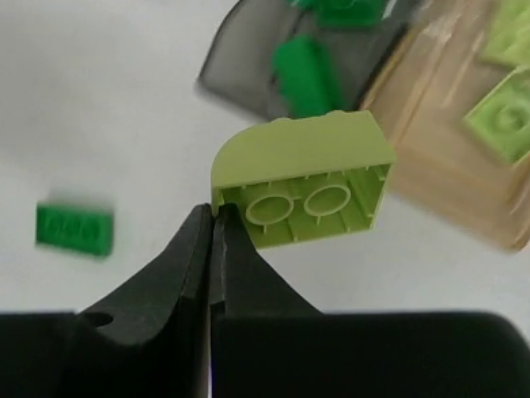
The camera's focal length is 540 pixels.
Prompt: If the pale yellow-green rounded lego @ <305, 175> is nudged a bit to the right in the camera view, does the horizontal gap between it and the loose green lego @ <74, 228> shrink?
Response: No.

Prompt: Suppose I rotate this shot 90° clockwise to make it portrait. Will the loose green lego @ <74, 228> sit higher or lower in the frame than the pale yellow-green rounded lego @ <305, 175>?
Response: Higher.

